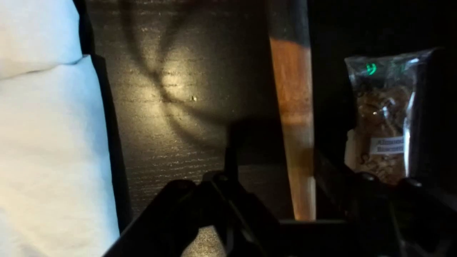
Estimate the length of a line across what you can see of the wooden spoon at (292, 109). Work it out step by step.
Physical size ≈ 1.9 cm
Edges: (279, 111), (312, 108)
Apparent size = √((312 - 279)² + (111 - 108)²) = 33 px
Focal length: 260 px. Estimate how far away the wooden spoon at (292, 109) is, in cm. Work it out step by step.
Depth = focal length × physical size / apparent size = 260 × 1.9 / 33 = 15.0 cm
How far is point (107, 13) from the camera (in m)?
0.161
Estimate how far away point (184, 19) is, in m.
0.158
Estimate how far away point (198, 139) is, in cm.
18.0
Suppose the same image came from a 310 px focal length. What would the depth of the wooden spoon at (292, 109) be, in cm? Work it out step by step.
Depth = focal length × physical size / apparent size = 310 × 1.9 / 33 = 17.8 cm
